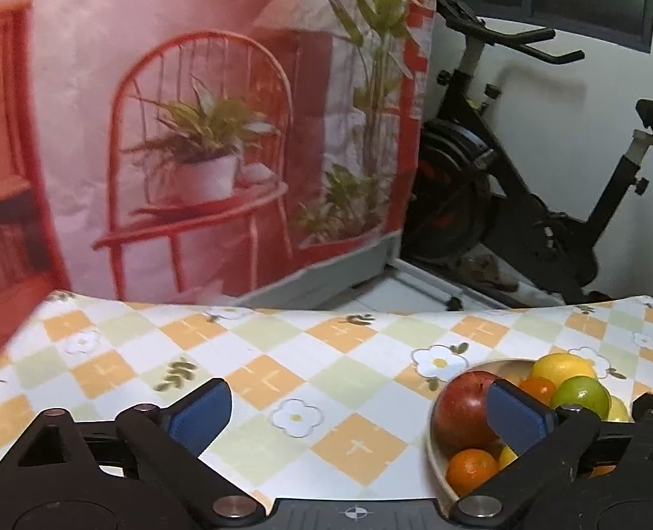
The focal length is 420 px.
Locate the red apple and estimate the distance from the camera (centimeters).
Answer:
[463, 416], 25.9 centimeters

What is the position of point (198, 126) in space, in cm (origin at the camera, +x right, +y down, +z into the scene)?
(-24.5, -26.3, 72.9)

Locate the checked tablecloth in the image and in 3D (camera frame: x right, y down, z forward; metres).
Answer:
(310, 355), at (-0.016, 0.087, 0.393)

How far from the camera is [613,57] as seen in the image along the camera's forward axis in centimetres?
98.0

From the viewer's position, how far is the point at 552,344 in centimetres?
41.4

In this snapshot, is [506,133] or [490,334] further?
[506,133]

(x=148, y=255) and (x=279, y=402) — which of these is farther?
(x=148, y=255)

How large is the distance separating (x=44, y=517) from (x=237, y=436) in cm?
27.0

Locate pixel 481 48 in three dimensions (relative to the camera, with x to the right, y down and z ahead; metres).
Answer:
(0.462, -0.677, 1.082)

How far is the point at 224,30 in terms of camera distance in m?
0.673

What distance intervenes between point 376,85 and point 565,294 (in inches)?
33.32

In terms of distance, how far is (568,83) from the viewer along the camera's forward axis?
3.708ft

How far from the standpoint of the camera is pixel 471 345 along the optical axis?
1.360ft

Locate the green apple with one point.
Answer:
(583, 397)

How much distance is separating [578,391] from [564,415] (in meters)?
0.185

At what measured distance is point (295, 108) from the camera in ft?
2.892

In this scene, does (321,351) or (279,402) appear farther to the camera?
(321,351)

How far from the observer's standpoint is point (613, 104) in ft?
3.393

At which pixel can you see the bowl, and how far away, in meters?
(435, 458), 0.261 meters

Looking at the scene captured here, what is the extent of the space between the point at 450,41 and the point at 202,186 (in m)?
0.957

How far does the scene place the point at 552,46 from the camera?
44.34 inches
